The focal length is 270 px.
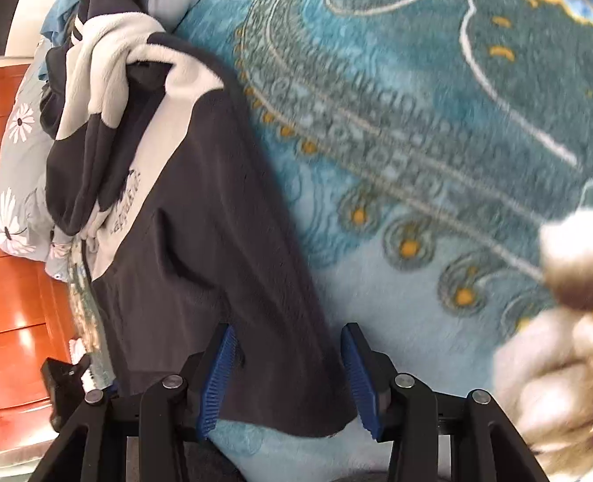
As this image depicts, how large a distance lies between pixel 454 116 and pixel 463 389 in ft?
0.37

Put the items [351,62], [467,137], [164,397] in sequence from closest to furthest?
[164,397], [467,137], [351,62]

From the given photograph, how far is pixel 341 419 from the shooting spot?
122 mm

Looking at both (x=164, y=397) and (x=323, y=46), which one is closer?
(x=164, y=397)

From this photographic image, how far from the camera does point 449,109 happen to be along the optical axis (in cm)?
8.6

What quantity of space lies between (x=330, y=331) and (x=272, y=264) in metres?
0.04

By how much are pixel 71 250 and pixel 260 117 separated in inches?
28.59

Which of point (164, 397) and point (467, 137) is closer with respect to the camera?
point (164, 397)

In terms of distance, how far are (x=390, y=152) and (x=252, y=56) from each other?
0.11 meters

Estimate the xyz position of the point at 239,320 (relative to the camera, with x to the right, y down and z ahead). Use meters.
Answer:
(-0.032, 0.045, 0.147)

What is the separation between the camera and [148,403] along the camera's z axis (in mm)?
59

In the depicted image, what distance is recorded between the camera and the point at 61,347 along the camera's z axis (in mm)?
618

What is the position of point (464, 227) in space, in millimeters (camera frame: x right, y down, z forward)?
(64, -6, 88)

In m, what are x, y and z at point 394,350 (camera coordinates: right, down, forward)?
(0.044, 0.048, 0.107)

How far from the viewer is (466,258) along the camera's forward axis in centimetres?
8.9

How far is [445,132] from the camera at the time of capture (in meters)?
0.09

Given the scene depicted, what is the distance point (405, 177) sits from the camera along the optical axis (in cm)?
10.1

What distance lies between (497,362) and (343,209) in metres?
0.10

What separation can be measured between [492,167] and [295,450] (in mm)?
195

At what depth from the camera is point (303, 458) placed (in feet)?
0.46

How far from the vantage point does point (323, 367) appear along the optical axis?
12.2 centimetres

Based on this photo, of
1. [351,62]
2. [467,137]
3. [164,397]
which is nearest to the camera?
[164,397]
